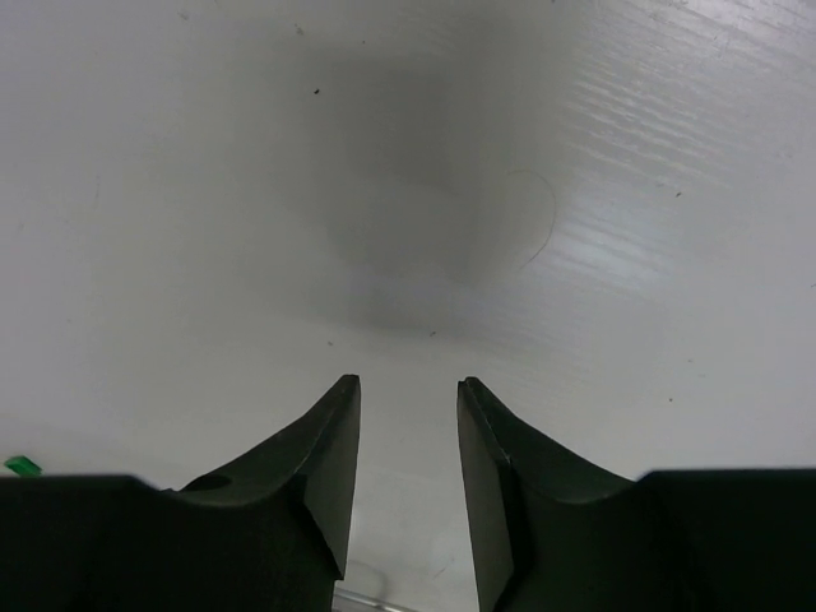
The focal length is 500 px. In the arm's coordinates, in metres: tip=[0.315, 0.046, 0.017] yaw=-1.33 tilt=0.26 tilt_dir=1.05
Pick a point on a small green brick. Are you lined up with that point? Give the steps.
Small green brick: at (18, 464)
Going straight down, the gripper lands at: (427, 312)
Offset right in the image ≈ -0.251 m
Offset up in the image ≈ -0.153 m
Image right, in the arm's axes = (cos(yaw), sin(yaw)) = (cos(-1.33), sin(-1.33)) = (0.238, -0.971)
Image up, in the arm's axes = (-sin(yaw), cos(yaw)) = (0.971, 0.238)
Move = offset right × image right + offset up × image up = -0.251 × (0.238, -0.971) + (-0.153) × (0.971, 0.238) = (-0.208, 0.207) m
Target = tip + move = (0.315, 0.046) + (-0.208, 0.207) = (0.107, 0.253) m
Distance to move = √((-0.208)² + 0.207²) = 0.293 m
Lined up (within 0.02 m)? 0.293 ≥ 0.02, so no
